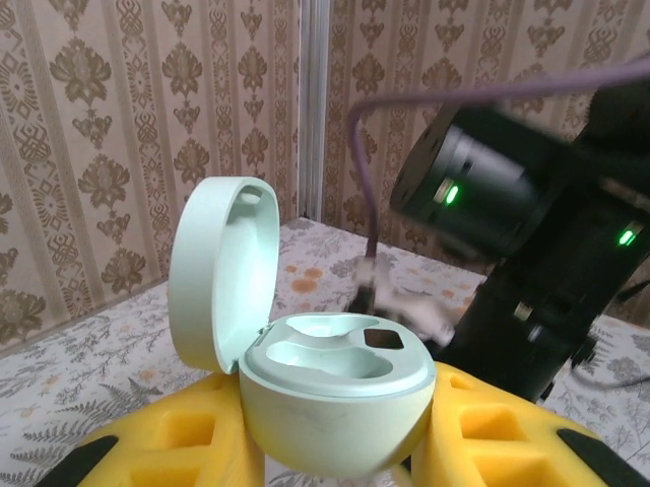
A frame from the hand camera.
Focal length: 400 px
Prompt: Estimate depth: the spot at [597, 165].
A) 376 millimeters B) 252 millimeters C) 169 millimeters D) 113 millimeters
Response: C

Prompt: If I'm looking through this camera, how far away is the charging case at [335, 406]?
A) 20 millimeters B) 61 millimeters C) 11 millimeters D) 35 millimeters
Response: B

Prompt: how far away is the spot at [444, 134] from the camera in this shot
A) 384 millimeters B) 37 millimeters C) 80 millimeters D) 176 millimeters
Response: D

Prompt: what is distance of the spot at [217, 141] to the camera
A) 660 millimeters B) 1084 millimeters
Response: A

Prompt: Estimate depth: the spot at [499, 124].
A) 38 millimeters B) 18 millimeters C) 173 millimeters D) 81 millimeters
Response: C

